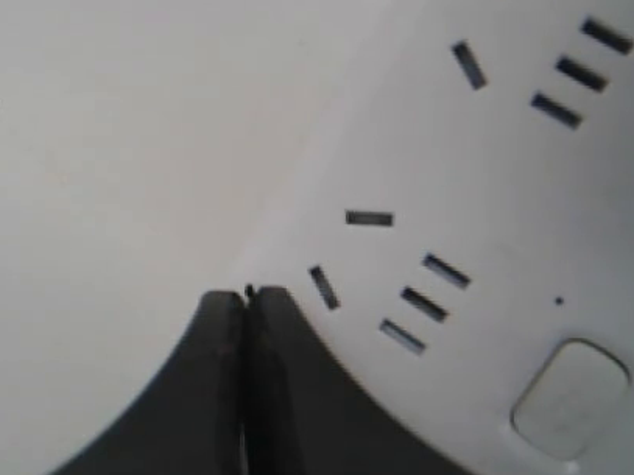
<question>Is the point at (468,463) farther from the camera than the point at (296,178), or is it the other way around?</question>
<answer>The point at (296,178) lies farther out.</answer>
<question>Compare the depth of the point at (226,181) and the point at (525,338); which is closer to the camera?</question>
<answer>The point at (525,338).</answer>
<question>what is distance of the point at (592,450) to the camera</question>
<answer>10.7 centimeters from the camera.</answer>
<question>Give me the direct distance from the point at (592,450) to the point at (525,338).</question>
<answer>Looks like 1.7 centimeters.</answer>
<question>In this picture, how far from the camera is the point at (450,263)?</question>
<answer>Looks like 10.5 centimeters.</answer>
